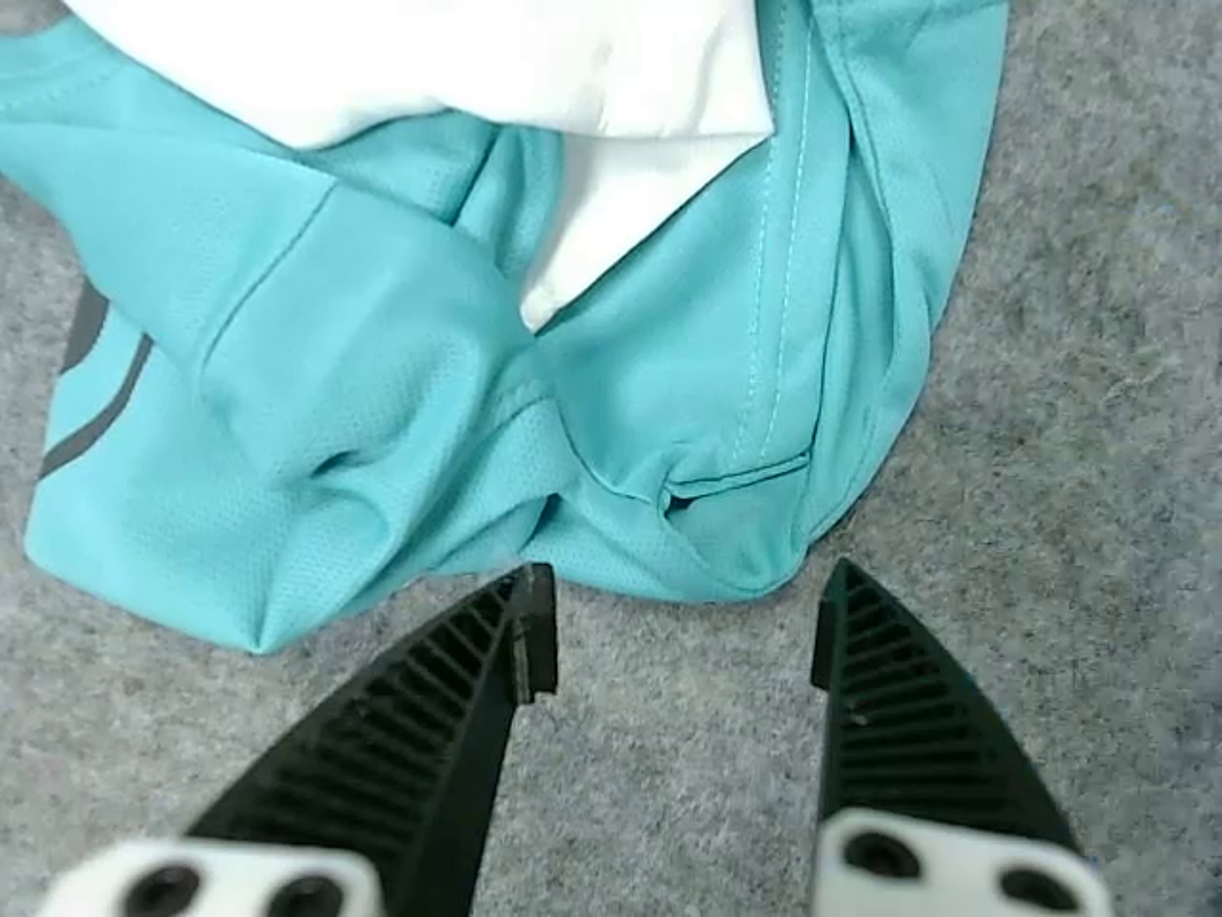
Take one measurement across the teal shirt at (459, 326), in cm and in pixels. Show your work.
Physical span ≈ 17.7 cm
Edge pixels: (74, 337), (938, 313)
Span in pixels = sqrt((938 - 74)^2 + (337 - 313)^2) = 864 px
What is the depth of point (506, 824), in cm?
19.9
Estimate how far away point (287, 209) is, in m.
0.149
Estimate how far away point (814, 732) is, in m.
0.199
